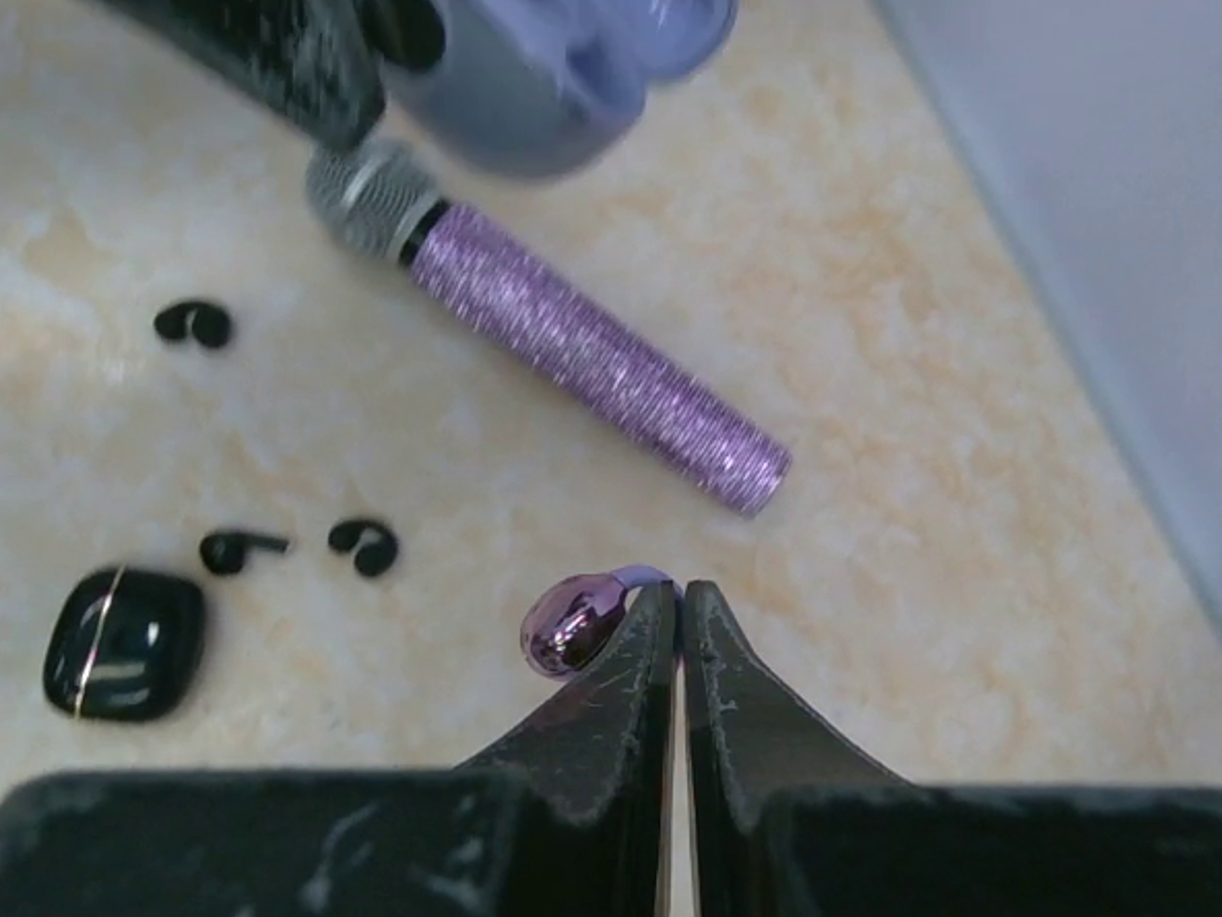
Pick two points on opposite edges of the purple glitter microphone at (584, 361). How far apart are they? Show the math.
Actual size ≈ 23.4 cm
Edges: (318, 151), (765, 505)
Apparent size = sqrt((765 - 318)^2 + (505 - 151)^2) = 570 px
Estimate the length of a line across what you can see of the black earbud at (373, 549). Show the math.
Actual size ≈ 2.7 cm
Edges: (342, 521), (392, 567)
Apparent size = sqrt((392 - 342)^2 + (567 - 521)^2) = 68 px
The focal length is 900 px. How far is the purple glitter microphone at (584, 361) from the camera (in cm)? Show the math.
Distance from the camera = focal length * actual size / apparent size = 900 * 23.4 / 570 = 36.9 cm
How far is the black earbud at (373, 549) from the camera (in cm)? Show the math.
Distance from the camera = focal length * actual size / apparent size = 900 * 2.7 / 68 = 35.7 cm
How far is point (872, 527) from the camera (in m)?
0.450
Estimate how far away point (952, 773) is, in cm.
42.9
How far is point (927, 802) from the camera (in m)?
0.033
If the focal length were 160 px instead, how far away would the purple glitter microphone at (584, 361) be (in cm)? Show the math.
Distance from the camera = focal length * actual size / apparent size = 160 * 23.4 / 570 = 6.6 cm
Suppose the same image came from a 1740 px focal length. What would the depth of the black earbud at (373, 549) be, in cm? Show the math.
Distance from the camera = focal length * actual size / apparent size = 1740 * 2.7 / 68 = 69.1 cm
